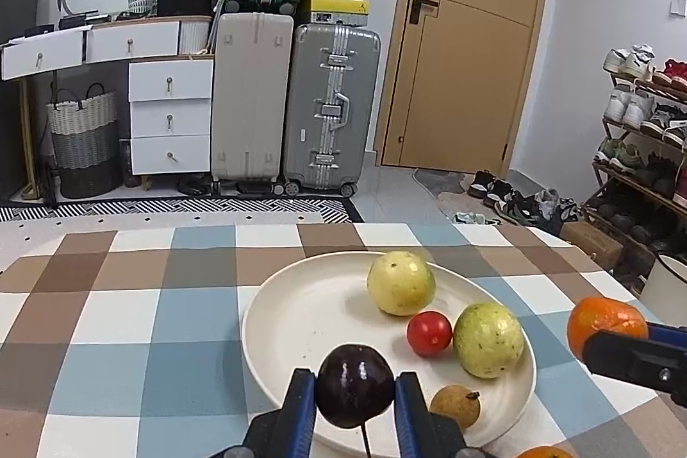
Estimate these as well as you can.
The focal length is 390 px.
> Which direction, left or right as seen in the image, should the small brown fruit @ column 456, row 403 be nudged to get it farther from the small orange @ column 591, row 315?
left
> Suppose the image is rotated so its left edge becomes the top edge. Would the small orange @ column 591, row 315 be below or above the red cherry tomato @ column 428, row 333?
below
